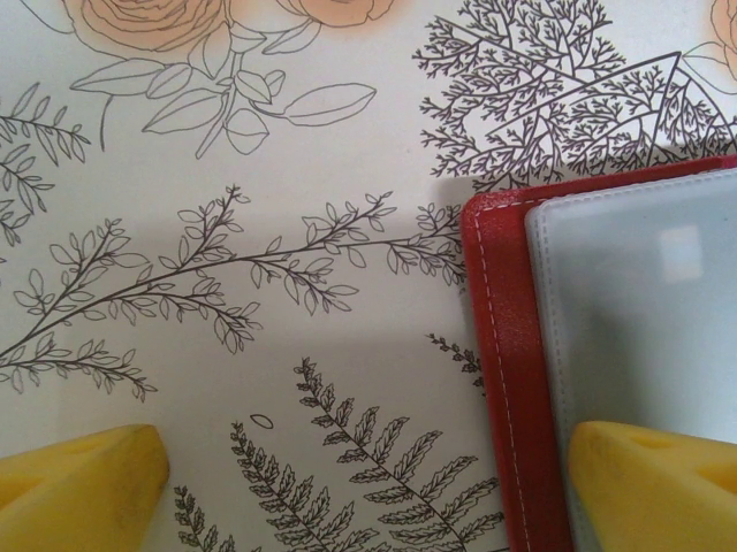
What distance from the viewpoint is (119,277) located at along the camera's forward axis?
0.311 ft

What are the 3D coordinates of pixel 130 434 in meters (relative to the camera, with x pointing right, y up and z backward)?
(-0.046, -0.030, -0.084)

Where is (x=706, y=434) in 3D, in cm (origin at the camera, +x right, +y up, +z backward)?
(7.1, -3.4, -9.5)

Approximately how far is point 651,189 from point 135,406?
11.7 cm

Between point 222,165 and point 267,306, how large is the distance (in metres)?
0.032

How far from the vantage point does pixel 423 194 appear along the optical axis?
9.9 cm

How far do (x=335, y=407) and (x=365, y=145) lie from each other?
0.189 ft

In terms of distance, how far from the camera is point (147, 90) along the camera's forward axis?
0.313 ft

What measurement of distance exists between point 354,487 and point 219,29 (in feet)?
0.341

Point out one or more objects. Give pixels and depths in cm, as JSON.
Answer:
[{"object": "grey pocket", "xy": [645, 299], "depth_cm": 9.1}]

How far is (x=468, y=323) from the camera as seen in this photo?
3.91 inches

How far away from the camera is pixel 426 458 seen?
0.098 metres

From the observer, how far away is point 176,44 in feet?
0.315

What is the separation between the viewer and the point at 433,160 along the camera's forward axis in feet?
0.326

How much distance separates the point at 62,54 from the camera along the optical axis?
0.094 metres
